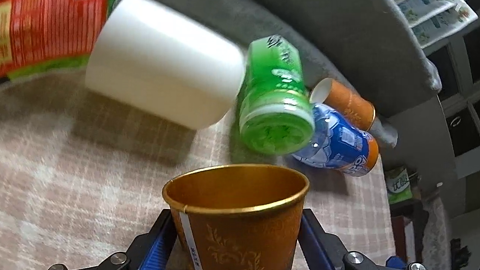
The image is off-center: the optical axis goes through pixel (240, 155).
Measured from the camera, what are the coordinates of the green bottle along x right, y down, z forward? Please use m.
(0.028, -0.031, 0.167)
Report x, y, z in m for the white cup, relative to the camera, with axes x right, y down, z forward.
(-0.047, -0.052, 0.114)
